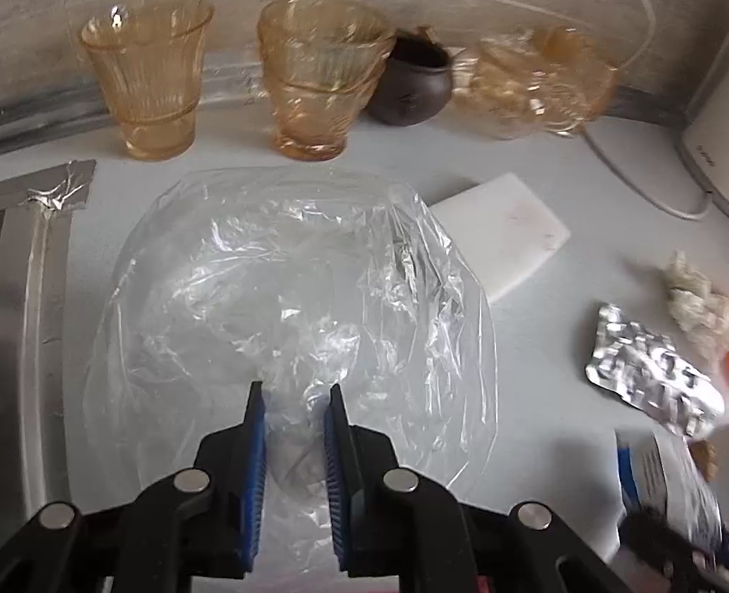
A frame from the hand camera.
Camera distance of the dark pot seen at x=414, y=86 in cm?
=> 26.3cm or so.
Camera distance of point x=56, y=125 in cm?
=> 22.9cm or so.
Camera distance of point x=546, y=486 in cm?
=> 18.5cm or so.
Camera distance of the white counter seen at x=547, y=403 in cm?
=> 20.9cm or so.
